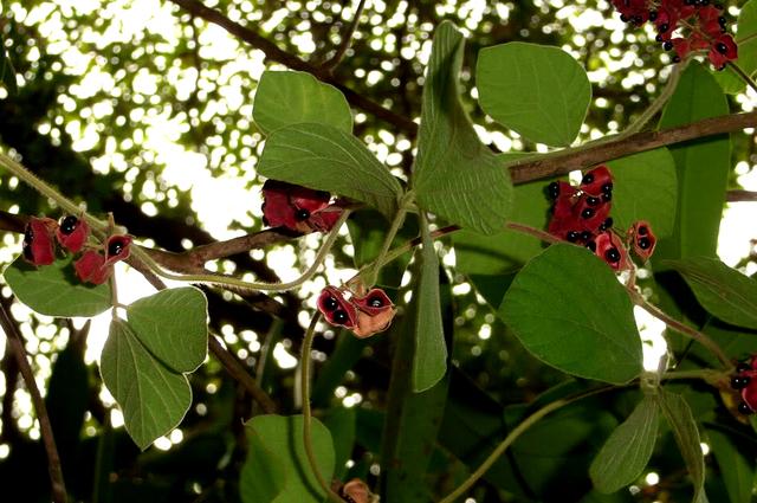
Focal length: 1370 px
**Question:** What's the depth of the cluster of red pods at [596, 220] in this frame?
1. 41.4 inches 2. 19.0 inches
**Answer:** 2

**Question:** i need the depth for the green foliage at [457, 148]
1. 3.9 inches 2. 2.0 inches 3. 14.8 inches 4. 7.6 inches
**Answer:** 3

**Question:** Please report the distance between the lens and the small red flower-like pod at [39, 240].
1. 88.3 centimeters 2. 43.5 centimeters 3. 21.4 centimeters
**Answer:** 2

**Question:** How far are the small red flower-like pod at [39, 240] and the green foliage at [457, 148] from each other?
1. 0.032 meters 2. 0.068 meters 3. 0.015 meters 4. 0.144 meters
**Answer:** 4

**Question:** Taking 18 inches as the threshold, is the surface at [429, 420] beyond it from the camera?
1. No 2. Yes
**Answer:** 2

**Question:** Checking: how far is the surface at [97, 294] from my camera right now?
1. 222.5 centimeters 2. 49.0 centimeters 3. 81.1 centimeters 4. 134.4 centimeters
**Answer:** 2

